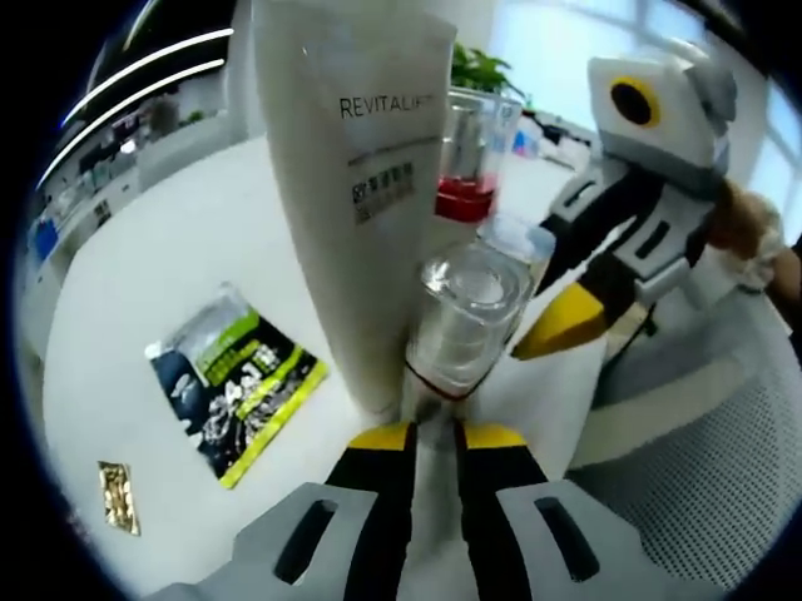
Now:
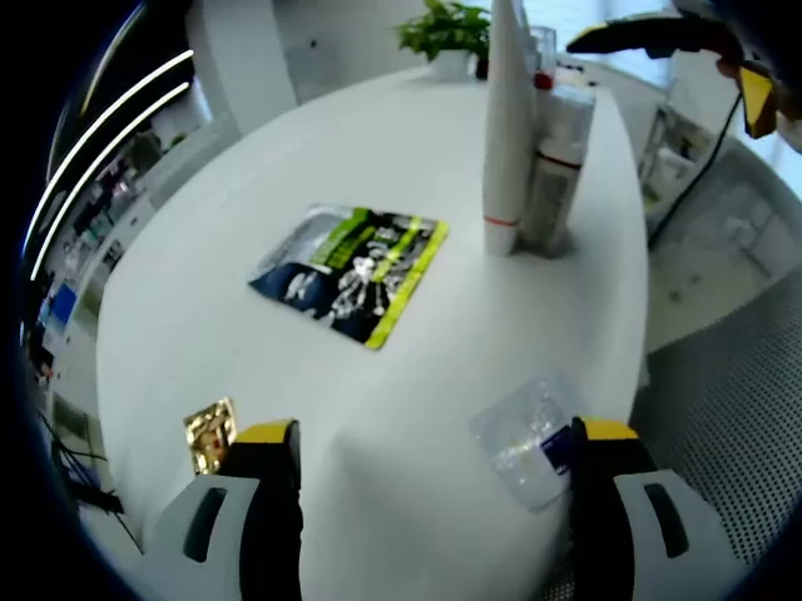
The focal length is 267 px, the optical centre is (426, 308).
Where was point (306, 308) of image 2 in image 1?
[183, 417]
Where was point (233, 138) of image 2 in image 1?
[238, 135]
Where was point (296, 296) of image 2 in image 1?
[179, 397]
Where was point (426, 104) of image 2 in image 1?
hidden
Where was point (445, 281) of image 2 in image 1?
[300, 443]
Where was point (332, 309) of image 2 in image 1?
[201, 430]
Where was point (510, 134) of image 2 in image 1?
[343, 344]
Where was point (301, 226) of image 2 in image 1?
[207, 307]
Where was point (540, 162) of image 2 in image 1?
[407, 369]
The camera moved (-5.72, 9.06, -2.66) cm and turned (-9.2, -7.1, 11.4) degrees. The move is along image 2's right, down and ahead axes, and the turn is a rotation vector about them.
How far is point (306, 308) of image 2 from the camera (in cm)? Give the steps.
Match in image 1: (183, 417)
Lens distortion: too large to triangulate
Estimated depth: about 18.1 cm
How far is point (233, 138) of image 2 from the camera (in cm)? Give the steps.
Match in image 1: (238, 135)
Lens distortion: too large to triangulate
Estimated depth: about 163.9 cm
